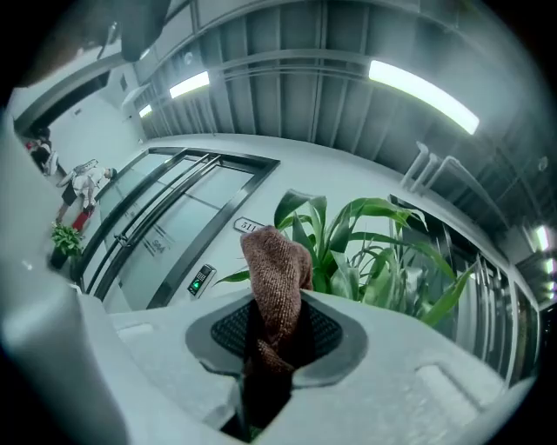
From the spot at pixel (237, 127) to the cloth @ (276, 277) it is 2.63 m.
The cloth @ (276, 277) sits 0.08 m from the camera.
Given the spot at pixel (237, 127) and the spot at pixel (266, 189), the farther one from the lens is the spot at pixel (237, 127).
